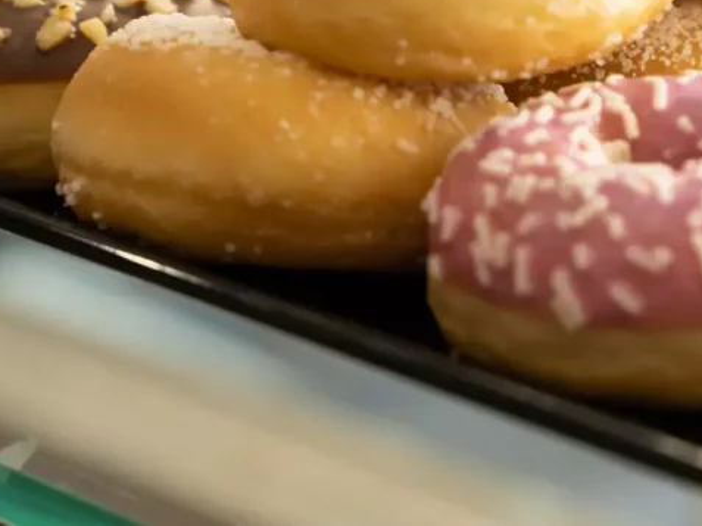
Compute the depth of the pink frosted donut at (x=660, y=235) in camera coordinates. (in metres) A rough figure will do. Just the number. 0.42
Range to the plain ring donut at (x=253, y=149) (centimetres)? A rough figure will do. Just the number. 47
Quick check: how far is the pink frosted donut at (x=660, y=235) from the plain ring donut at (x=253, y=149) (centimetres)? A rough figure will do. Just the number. 9
